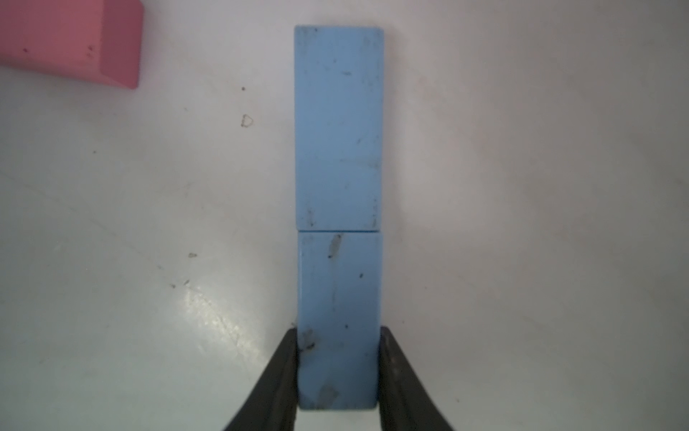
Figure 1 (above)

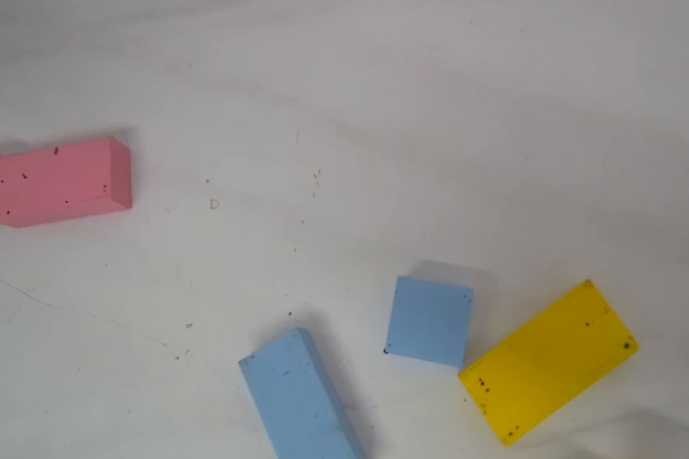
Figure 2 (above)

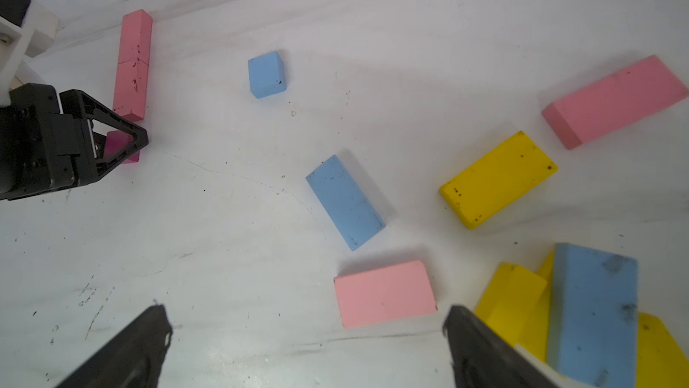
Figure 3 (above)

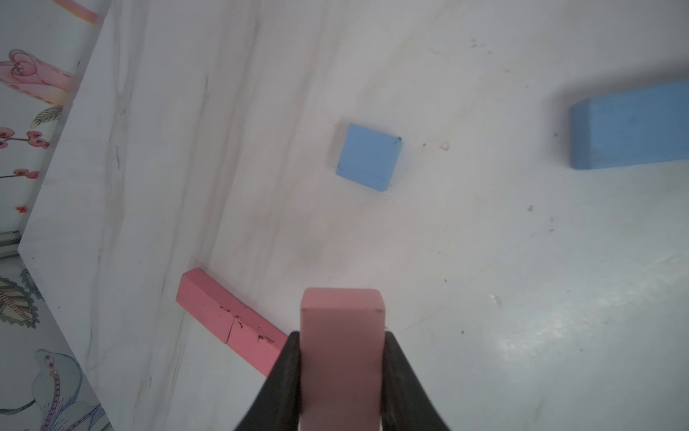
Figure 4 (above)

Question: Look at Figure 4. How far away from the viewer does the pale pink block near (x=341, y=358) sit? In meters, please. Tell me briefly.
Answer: The camera is separated from the pale pink block near (x=341, y=358) by 0.08 m.

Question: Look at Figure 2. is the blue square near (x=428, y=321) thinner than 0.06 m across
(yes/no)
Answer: yes

